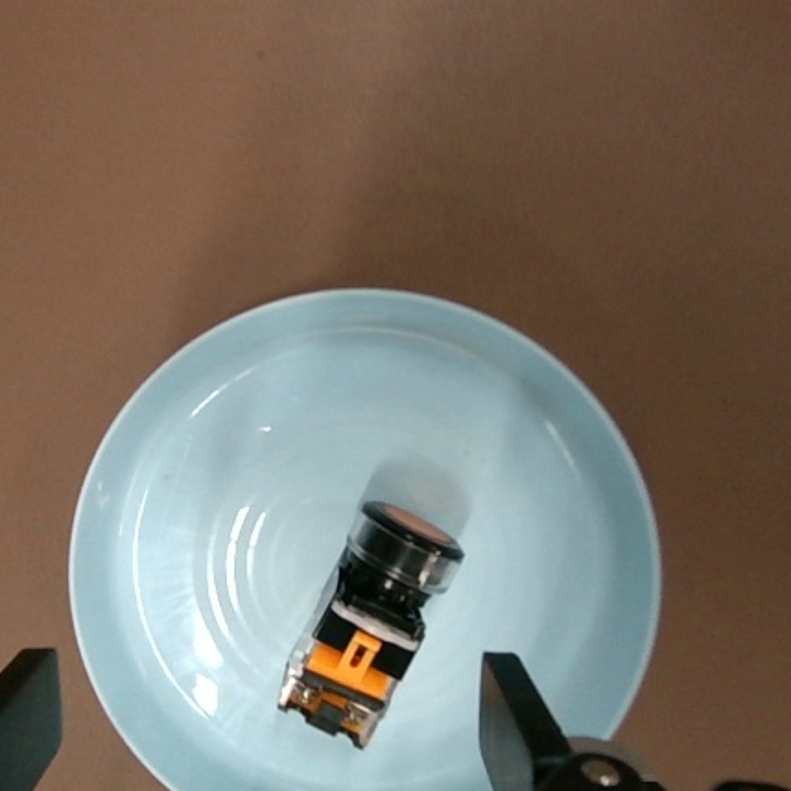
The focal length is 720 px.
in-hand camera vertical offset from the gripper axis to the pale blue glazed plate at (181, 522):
Up 2.2 centimeters
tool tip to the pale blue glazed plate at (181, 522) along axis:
7.6 centimeters
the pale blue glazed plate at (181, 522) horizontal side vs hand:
Left
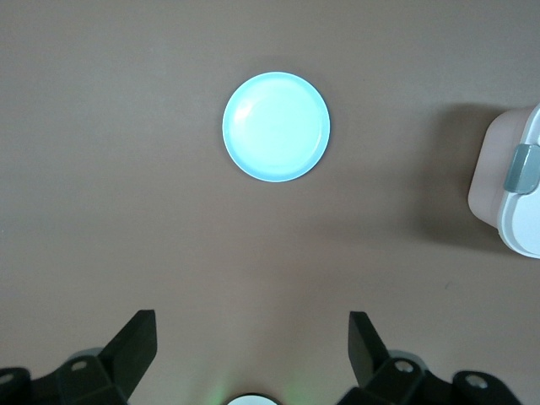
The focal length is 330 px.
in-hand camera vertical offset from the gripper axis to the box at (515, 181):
Up 7.1 centimeters
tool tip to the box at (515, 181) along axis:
27.8 centimeters
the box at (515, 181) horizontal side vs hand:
Right
